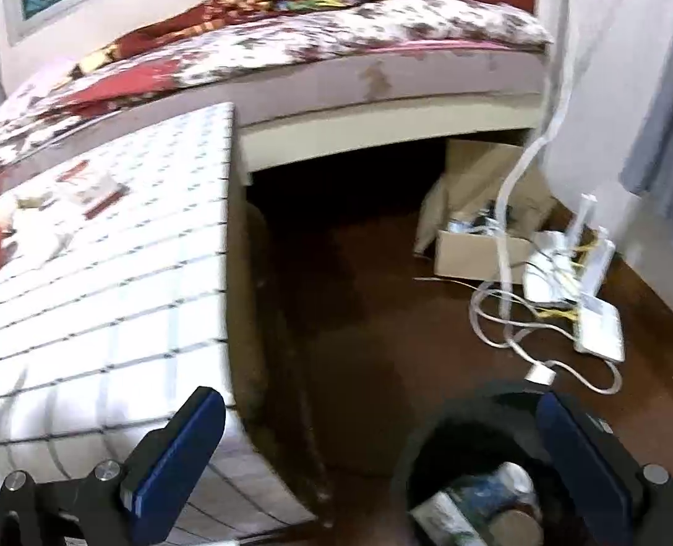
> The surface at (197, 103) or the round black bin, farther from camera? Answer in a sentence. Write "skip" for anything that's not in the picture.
That would be the surface at (197, 103).
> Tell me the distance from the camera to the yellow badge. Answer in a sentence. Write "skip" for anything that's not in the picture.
skip
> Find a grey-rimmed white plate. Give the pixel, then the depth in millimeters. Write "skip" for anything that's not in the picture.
skip
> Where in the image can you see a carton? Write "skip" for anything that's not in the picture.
(453, 535)
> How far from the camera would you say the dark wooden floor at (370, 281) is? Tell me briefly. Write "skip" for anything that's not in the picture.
Somewhere near 842 millimeters.
